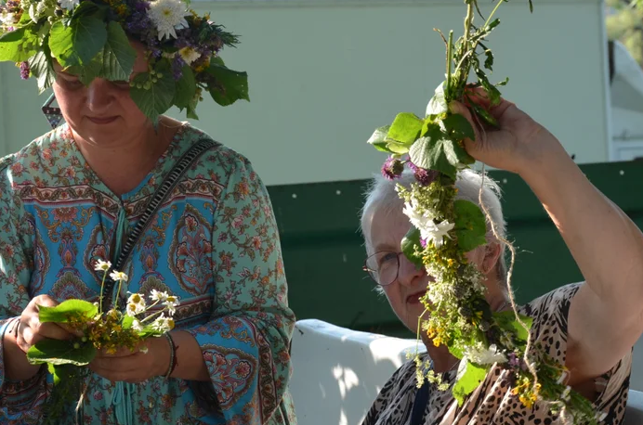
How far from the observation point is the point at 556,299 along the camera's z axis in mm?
1965

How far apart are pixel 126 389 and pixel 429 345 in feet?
2.19

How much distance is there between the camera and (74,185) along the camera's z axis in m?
2.51

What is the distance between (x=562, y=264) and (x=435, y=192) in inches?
184

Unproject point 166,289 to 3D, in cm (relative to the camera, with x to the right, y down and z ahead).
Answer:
(-34, 17, 242)

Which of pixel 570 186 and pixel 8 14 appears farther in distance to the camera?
pixel 8 14

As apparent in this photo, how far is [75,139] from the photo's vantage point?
254 centimetres

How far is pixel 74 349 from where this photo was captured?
207cm

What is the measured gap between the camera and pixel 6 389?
2366 mm

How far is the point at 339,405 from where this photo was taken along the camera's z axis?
3874mm

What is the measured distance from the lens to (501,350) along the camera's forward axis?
1.75 m

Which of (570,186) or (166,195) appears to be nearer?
(570,186)

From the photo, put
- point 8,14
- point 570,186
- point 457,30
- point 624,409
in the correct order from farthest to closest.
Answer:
point 457,30
point 8,14
point 624,409
point 570,186

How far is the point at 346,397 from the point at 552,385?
2124 mm

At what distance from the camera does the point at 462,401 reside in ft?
6.21

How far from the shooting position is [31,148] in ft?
8.36

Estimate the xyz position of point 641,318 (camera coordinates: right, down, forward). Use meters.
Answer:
(0.53, 0.17, 1.80)

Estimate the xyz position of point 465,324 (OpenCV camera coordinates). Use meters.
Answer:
(0.23, 0.18, 1.77)

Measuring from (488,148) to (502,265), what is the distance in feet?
1.80

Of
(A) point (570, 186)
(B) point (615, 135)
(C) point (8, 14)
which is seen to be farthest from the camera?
(B) point (615, 135)

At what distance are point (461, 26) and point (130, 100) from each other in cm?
734

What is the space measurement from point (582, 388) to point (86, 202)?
117 centimetres
